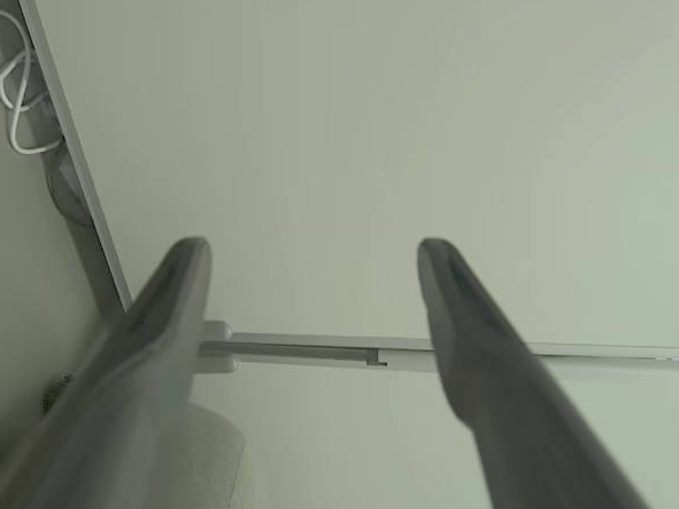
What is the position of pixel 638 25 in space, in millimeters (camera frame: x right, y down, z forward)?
(332, -254, 604)

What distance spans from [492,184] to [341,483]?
0.731 m

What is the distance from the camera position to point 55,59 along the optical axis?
0.690 metres

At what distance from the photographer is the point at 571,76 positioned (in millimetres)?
646

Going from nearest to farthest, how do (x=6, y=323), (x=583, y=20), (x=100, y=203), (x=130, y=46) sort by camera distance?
1. (x=583, y=20)
2. (x=130, y=46)
3. (x=6, y=323)
4. (x=100, y=203)

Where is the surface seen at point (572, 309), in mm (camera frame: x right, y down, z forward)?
(353, 82, 858)

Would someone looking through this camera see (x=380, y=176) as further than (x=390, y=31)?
Yes

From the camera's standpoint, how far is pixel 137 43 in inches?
26.31

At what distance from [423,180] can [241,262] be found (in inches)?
12.08

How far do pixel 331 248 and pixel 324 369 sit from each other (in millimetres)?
260

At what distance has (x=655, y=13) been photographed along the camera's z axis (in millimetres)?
595

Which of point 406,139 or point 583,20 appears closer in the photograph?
point 583,20

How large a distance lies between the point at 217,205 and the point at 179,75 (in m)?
0.194

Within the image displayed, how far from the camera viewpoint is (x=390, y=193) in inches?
30.13

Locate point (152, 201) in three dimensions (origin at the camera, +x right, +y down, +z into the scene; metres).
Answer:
(-0.271, -0.078, 0.810)

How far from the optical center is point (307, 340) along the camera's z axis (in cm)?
95.7

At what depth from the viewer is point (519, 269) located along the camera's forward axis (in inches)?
32.38

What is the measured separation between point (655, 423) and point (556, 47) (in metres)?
0.677

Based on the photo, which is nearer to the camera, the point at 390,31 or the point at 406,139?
the point at 390,31

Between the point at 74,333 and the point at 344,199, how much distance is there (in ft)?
1.632

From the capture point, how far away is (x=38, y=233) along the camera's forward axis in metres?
0.806

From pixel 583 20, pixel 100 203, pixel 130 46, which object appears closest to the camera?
pixel 583 20

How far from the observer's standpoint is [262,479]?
2.459 feet
